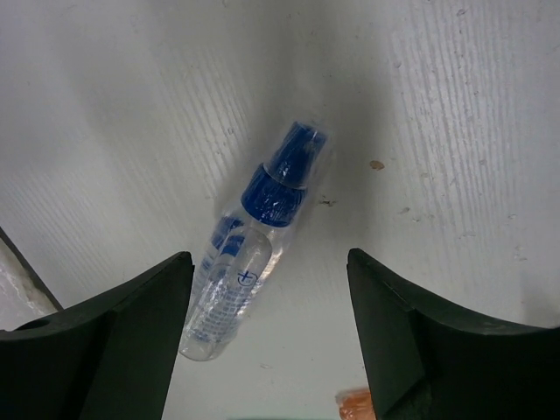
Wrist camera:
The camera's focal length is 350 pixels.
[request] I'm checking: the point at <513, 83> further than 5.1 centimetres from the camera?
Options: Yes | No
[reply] Yes
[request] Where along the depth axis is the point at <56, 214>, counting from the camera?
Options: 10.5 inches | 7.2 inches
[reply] 7.2 inches
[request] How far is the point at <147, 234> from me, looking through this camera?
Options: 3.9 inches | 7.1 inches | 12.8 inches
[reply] 7.1 inches
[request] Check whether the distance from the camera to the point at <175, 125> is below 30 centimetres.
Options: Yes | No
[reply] Yes
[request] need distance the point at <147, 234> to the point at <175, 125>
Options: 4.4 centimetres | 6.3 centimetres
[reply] 6.3 centimetres
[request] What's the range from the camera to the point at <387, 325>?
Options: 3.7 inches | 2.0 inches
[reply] 3.7 inches
